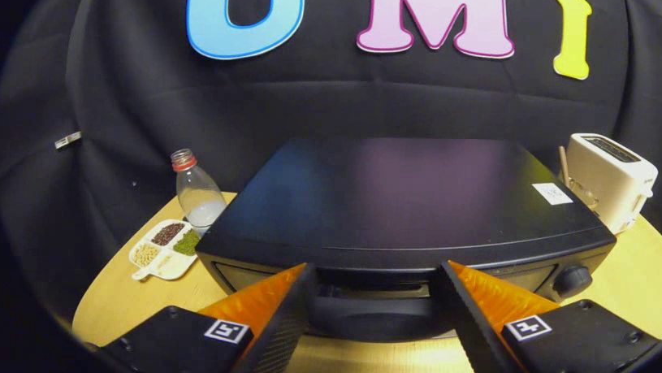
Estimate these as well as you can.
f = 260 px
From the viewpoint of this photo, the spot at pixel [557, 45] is 372 millimeters away.
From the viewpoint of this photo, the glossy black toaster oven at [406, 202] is 196 millimeters away.
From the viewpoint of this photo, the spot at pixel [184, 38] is 479 millimeters away.
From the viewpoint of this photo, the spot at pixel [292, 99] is 549 millimeters away.
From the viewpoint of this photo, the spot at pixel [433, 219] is 176 millimeters away.
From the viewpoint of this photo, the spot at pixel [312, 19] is 439 millimeters away.
